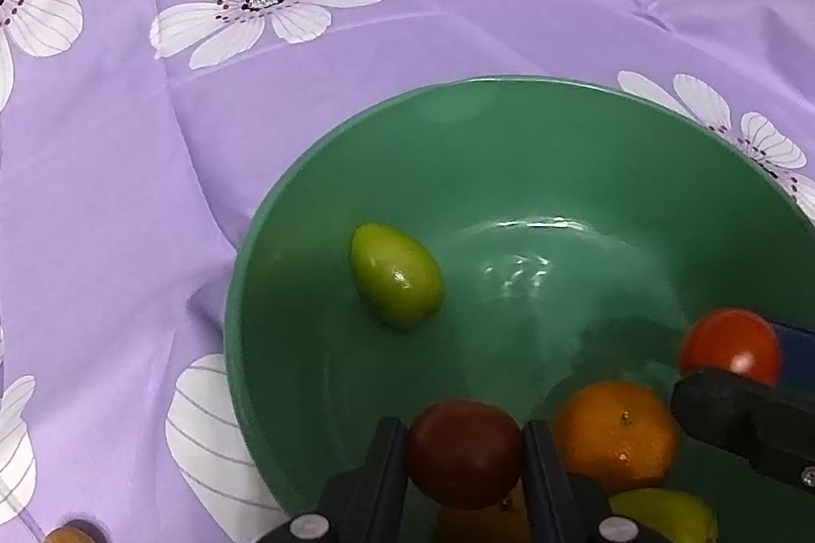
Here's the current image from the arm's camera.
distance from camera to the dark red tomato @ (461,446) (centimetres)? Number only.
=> 10.7
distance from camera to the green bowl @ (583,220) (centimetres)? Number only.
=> 23.2
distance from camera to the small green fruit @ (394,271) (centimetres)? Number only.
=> 19.1
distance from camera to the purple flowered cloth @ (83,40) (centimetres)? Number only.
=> 29.7
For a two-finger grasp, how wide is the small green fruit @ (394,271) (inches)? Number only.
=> 1.2
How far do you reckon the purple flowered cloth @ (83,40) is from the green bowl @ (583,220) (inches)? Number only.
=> 18.0
